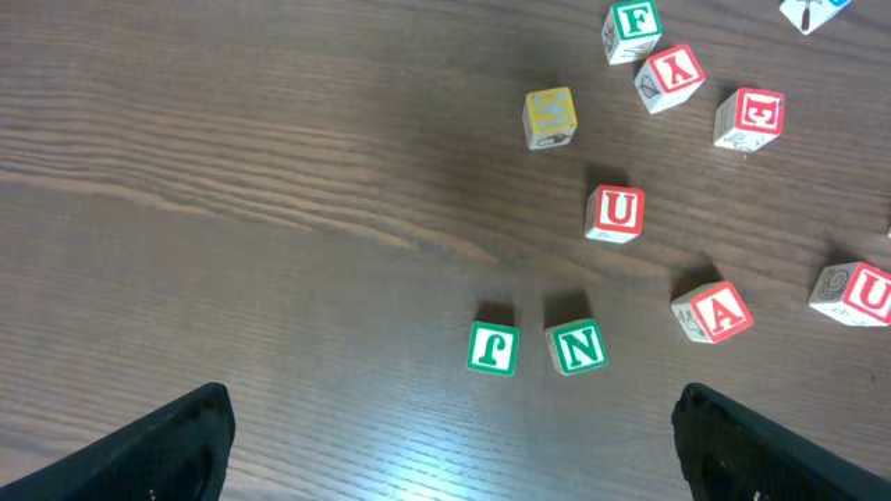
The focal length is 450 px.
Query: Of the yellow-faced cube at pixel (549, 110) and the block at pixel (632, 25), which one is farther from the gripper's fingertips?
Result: block
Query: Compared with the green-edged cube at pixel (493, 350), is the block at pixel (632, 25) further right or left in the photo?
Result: right
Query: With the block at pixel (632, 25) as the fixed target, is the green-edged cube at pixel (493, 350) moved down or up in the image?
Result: up
